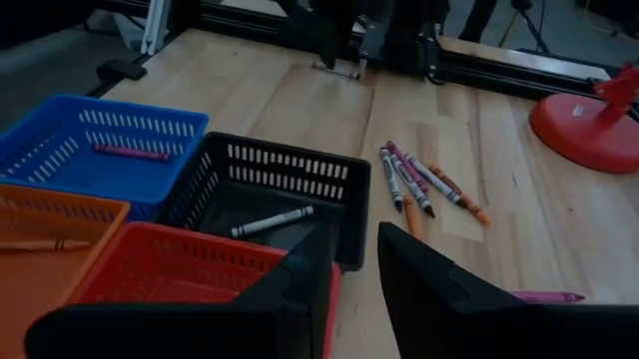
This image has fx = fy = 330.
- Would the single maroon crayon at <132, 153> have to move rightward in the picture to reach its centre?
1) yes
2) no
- 1)
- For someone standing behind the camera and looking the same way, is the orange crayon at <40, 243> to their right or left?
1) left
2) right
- 1)
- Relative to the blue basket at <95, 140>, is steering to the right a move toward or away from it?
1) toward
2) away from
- 2)
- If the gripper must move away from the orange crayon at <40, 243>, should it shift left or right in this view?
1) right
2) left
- 1)
